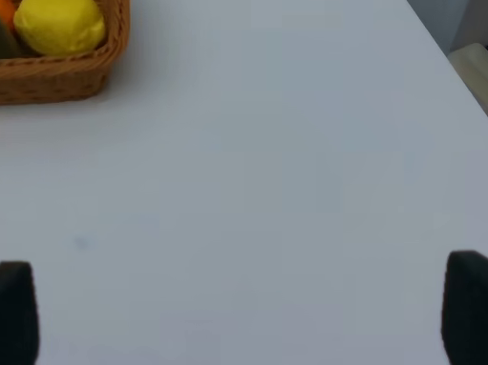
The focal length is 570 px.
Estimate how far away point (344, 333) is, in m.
0.384
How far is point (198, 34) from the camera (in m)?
0.616
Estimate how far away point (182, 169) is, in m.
0.487
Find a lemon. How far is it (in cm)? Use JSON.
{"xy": [58, 19], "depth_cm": 51.0}
